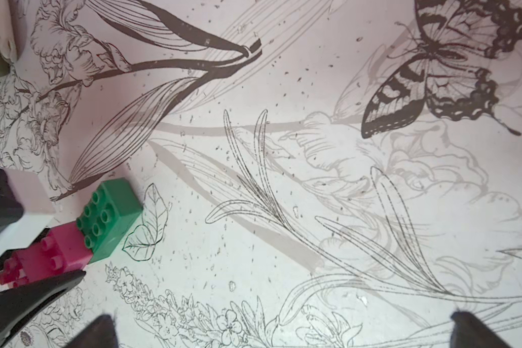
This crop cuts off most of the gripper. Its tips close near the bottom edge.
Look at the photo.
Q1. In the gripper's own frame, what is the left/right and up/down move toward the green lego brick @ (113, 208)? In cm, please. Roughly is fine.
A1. left by 13cm, then down by 7cm

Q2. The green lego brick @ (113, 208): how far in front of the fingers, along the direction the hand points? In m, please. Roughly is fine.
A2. ~0.14m

